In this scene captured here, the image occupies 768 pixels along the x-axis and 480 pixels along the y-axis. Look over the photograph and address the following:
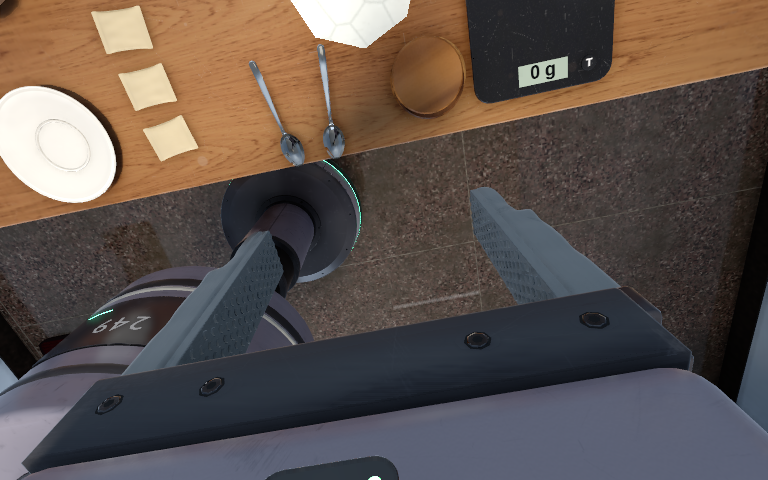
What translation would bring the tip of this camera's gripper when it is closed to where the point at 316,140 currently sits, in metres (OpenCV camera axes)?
(-0.086, -0.132, 0.322)

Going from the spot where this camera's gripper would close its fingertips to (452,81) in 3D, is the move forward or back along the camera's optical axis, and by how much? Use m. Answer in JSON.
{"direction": "forward", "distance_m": 0.267}

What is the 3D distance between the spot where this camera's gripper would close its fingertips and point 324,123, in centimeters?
35.5

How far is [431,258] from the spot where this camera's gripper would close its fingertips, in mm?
1316

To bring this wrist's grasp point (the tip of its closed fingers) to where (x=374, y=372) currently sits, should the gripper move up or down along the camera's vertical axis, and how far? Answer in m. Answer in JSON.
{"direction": "down", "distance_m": 0.027}

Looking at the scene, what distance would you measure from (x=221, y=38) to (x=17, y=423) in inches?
17.20

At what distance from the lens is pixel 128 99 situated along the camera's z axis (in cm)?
48.2

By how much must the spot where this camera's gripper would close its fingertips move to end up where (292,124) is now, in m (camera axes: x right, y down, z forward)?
(-0.117, -0.151, 0.312)

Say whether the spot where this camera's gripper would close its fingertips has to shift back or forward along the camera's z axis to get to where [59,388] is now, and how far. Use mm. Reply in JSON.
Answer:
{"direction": "forward", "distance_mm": 145}

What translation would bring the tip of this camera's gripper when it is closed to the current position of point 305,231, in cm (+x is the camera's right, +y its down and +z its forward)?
(-20.7, -1.9, 82.6)

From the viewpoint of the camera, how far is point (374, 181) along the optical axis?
4.433 ft

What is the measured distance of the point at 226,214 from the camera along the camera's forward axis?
1.111 metres

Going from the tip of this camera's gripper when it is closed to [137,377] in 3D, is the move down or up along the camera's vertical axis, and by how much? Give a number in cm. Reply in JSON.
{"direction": "down", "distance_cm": 3.2}

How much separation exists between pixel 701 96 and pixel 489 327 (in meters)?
1.656

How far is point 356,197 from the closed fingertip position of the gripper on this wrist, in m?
0.992

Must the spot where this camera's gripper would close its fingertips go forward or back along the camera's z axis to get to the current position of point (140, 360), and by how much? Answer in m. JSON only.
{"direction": "back", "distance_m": 0.084}

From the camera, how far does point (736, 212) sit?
56.21 inches

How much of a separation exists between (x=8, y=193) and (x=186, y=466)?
2.295 ft

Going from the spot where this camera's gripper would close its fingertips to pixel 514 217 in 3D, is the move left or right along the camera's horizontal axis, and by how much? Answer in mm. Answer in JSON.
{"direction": "right", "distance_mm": 53}

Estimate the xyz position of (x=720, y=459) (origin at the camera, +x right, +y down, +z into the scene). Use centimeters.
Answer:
(3.7, 2.4, 4.1)
